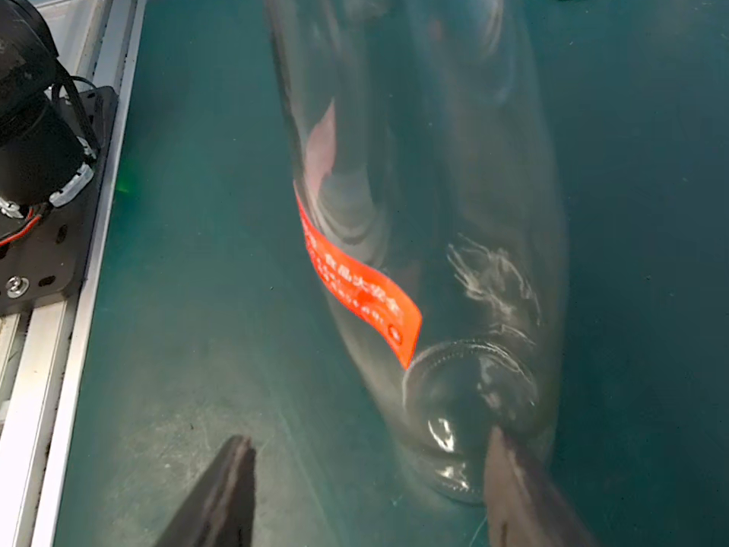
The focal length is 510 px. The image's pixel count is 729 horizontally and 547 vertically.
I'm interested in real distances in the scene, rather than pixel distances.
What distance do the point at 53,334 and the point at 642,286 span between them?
353mm

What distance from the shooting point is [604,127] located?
0.35 meters

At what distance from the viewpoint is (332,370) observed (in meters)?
0.29

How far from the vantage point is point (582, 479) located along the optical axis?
248 millimetres

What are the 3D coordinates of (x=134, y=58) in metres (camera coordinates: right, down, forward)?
(-0.230, -0.199, 0.480)

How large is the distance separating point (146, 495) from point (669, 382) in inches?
10.31

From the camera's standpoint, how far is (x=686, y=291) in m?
0.28

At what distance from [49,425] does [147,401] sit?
56 millimetres

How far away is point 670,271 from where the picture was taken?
0.29m

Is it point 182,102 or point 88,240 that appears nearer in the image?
point 88,240

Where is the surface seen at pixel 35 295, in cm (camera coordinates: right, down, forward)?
(-21.3, 1.1, 33.5)

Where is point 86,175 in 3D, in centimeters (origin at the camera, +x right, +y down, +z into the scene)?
(-21.0, -7.1, 37.8)

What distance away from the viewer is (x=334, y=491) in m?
0.26

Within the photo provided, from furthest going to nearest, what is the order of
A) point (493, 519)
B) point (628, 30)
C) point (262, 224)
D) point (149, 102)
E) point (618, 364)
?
point (149, 102)
point (628, 30)
point (262, 224)
point (618, 364)
point (493, 519)

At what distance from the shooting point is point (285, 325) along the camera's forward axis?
30.8 cm

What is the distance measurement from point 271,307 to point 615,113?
268mm

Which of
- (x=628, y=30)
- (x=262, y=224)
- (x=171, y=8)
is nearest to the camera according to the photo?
(x=262, y=224)

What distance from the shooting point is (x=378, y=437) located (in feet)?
0.89

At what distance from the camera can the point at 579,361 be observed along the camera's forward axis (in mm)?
274

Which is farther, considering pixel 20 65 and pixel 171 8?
pixel 171 8

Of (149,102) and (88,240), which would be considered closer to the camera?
(88,240)

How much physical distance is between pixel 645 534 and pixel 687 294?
0.12 m

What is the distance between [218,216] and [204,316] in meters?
0.07
